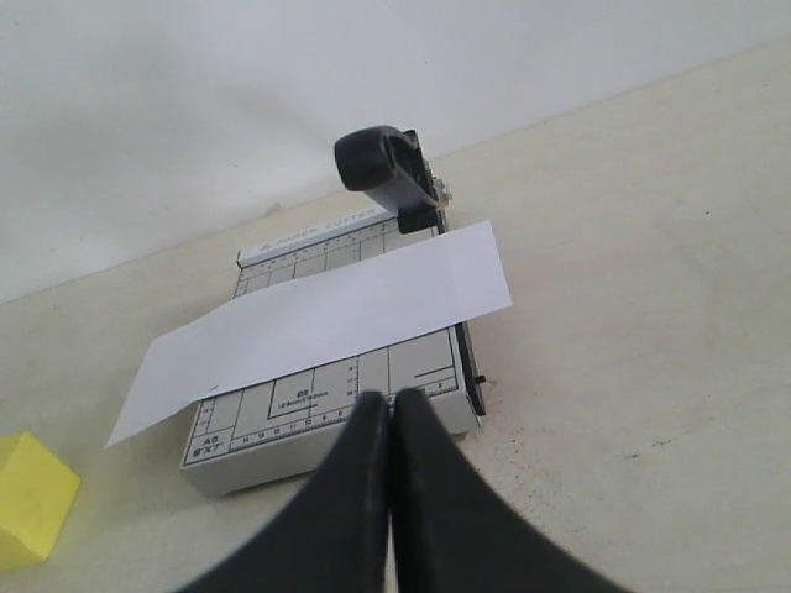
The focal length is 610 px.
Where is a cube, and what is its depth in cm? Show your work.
Position in the image: (40, 488)
Edge pixels: (40, 442), (40, 561)
Size in pixels = 561 - 442 = 119 px
Real size: about 7.4 cm
Depth = focal length * real size / size in pixels = 610 * 7.4 / 119 = 37.9 cm
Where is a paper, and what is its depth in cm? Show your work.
Position in the image: (287, 328)
Edge pixels: (133, 385), (498, 258)
Size in pixels = sqrt((498 - 133)^2 + (385 - 258)^2) = 386 px
Real size: about 28.0 cm
Depth = focal length * real size / size in pixels = 610 * 28.0 / 386 = 44.2 cm
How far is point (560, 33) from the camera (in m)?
0.562
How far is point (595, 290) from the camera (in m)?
0.406
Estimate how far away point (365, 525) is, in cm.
7.3
